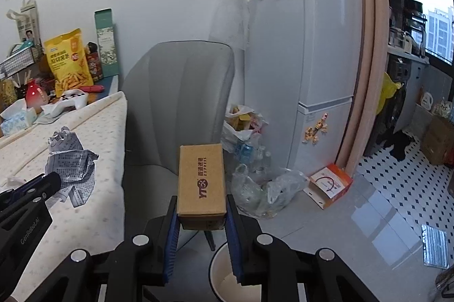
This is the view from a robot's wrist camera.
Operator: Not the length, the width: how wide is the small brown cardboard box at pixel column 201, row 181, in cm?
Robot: 2.5 cm
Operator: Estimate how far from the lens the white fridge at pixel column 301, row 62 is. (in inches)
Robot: 30.2 in
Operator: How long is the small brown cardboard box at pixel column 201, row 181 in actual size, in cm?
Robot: 5.1 cm
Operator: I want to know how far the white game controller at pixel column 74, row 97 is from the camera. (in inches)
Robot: 23.5 in
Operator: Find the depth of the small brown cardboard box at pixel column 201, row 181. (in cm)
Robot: 11.2 cm
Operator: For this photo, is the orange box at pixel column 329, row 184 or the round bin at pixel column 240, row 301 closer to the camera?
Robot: the round bin
